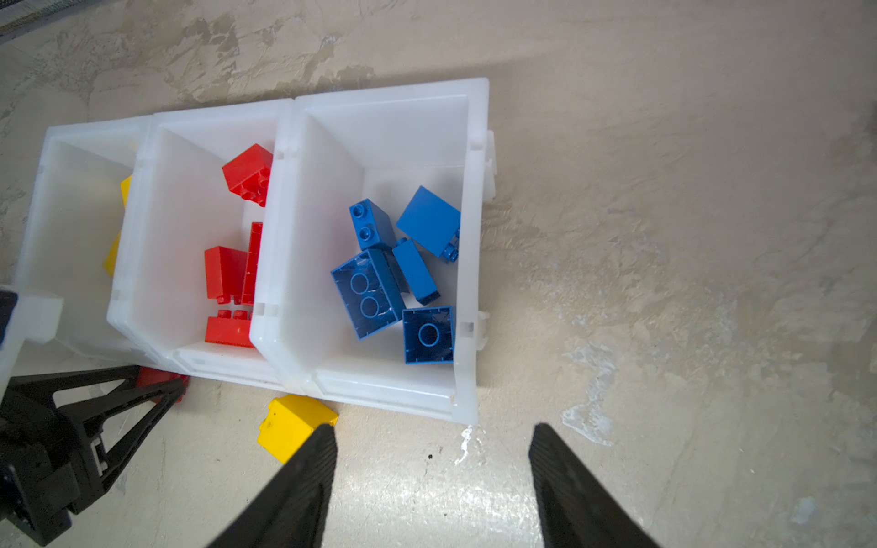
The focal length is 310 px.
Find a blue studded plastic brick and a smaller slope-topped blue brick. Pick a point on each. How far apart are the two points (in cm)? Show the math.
Blue studded plastic brick: at (430, 218), depth ≈ 20.8 cm
Smaller slope-topped blue brick: at (372, 225), depth ≈ 21.1 cm
Gap across the image ≈ 4.0 cm
Depth gap = 21.1 - 20.8 = 0.3 cm
Distance = √(gap across the image² + depth gap²) = √(4.0² + 0.3²) = 4.0 cm
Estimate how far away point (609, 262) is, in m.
0.21
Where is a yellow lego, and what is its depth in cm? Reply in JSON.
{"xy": [297, 413], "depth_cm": 22.0}
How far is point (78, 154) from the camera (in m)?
0.26
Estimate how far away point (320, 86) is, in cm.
29.0
